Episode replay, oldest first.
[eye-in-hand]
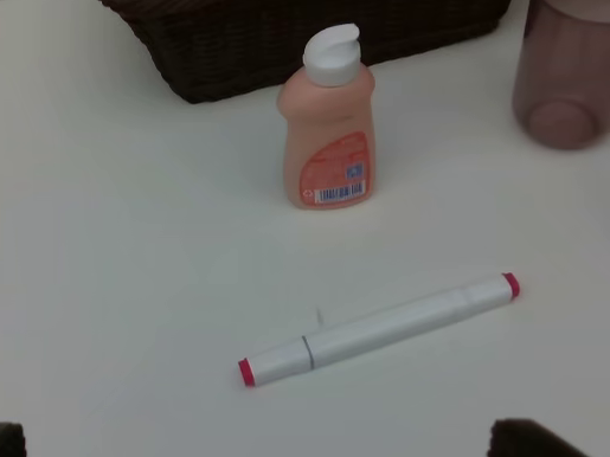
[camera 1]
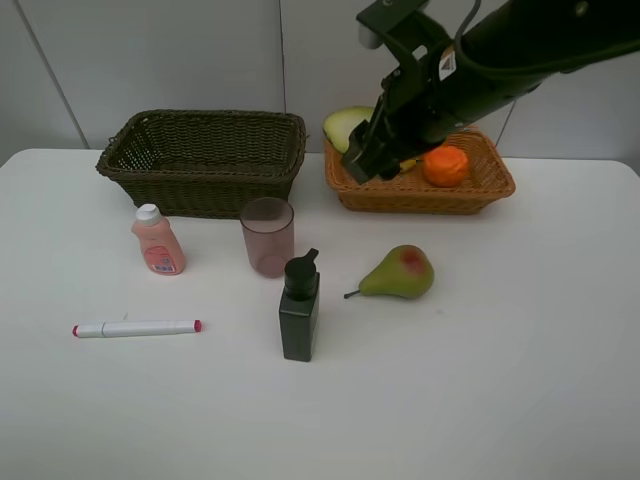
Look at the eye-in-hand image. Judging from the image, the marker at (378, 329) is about 15.6 centimeters long.
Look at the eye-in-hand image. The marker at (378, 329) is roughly 1.7 centimeters across.
